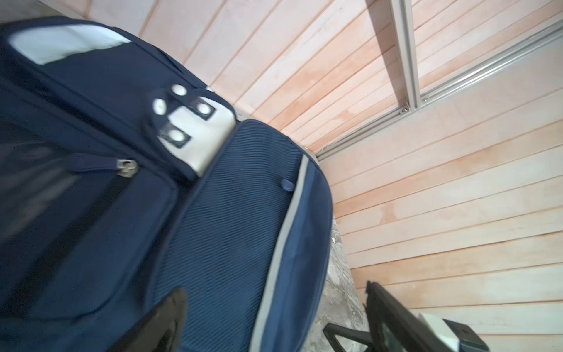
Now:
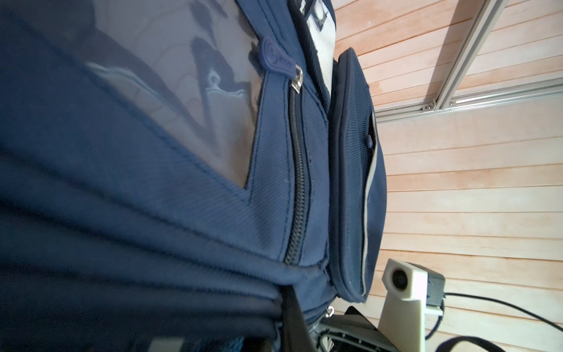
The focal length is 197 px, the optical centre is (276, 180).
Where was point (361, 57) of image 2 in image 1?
[320, 102]
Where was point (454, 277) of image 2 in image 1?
[493, 269]
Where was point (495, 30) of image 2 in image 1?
[423, 41]
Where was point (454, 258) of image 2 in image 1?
[485, 249]
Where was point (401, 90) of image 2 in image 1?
[372, 106]
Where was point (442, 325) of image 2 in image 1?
[498, 326]
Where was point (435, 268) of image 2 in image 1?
[469, 264]
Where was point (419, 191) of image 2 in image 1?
[425, 190]
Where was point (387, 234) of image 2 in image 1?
[408, 242]
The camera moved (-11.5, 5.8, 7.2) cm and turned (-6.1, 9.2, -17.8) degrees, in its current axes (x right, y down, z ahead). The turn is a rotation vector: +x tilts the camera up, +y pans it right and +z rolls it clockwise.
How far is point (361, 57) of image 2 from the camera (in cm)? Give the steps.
In image 1: (320, 102)
Lens distortion: small, but non-square pixels can throw off triangulation
Estimated depth ~ 52.8 cm
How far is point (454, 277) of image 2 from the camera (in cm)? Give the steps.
In image 1: (493, 269)
Lens distortion: small, but non-square pixels can throw off triangulation
Estimated depth ~ 58.7 cm
